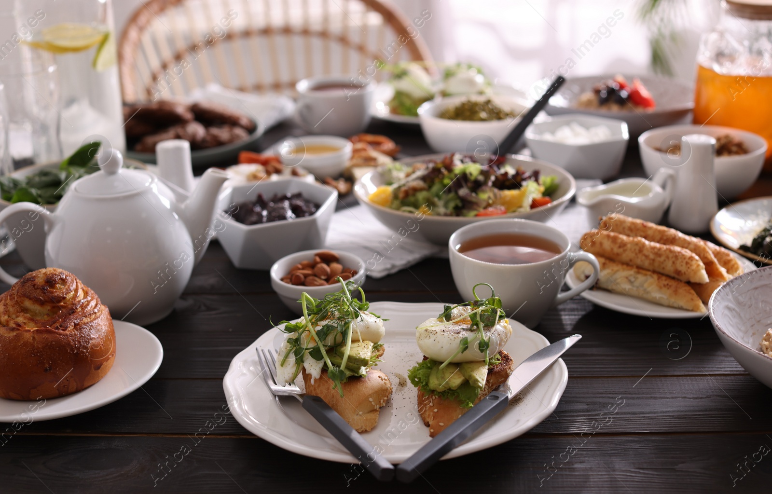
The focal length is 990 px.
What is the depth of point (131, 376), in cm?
76.8
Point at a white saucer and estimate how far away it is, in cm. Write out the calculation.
Location: (403, 401)
Endpoints: (229, 404), (565, 385)
Size in the image = sqrt((565 - 229)^2 + (404 - 385)^2) = 337 px
Actual size ≈ 24.6 cm
Distance from the camera = focal length * actual size / size in the image = 990 * 24.6 / 337 = 72.3 cm
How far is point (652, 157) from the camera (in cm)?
110.9
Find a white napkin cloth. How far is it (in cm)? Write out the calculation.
Location: (413, 252)
Endpoints: (325, 245), (589, 219)
Size in the image = sqrt((589 - 325)^2 + (245 - 219)^2) = 265 px
Actual size ≈ 27.9 cm
Distance from the camera = focal length * actual size / size in the image = 990 * 27.9 / 265 = 104.2 cm
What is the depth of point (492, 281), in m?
0.821
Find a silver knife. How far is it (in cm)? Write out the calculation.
Location: (483, 410)
Endpoints: (398, 479), (579, 334)
Size in the image = sqrt((579 - 398)^2 + (479 - 334)^2) = 232 px
Actual size ≈ 16.2 cm
Distance from the camera = focal length * actual size / size in the image = 990 * 16.2 / 232 = 69.1 cm
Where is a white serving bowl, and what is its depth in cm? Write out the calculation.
Location: (454, 223)
Endpoints: (360, 203), (576, 189)
Size in the image = sqrt((576 - 360)^2 + (203 - 189)^2) = 216 px
Actual size ≈ 21.7 cm
Distance from the camera = focal length * actual size / size in the image = 990 * 21.7 / 216 = 99.5 cm
